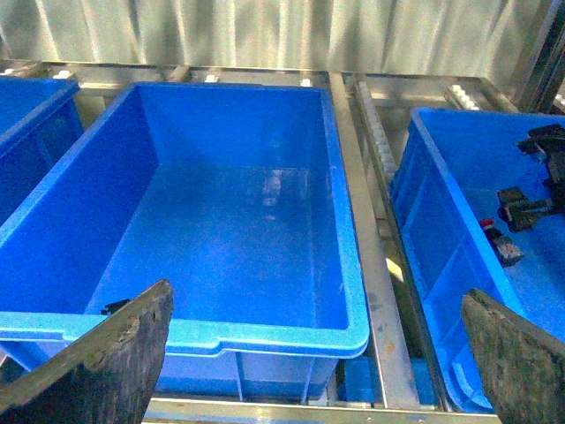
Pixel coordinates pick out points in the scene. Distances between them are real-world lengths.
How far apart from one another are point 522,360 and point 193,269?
492 millimetres

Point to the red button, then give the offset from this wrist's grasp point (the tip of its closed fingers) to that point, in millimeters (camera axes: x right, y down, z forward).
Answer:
(508, 248), offset (340, 27, 440)

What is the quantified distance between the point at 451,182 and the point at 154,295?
43.6cm

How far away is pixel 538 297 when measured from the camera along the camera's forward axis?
0.52 m

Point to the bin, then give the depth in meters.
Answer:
[220, 220], 0.617 meters

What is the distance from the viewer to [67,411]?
60 mm

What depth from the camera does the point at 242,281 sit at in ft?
1.70

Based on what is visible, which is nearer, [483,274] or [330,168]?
[483,274]

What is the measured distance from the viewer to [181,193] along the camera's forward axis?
67.1cm

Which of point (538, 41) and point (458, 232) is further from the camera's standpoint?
point (538, 41)

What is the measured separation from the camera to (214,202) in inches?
25.80

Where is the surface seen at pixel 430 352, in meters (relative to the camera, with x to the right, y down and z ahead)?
(0.175, 0.161, 0.416)

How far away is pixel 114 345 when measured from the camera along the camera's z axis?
0.07 m

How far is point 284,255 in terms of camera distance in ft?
1.83

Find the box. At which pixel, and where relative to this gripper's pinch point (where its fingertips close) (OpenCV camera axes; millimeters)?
[441,220], offset (194, -17, 346)

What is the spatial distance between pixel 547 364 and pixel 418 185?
1.603 ft

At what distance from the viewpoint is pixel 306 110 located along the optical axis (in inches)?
26.70

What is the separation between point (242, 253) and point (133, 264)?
0.16 metres

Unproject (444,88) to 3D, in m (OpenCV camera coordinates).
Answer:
(0.457, -0.362, 0.986)
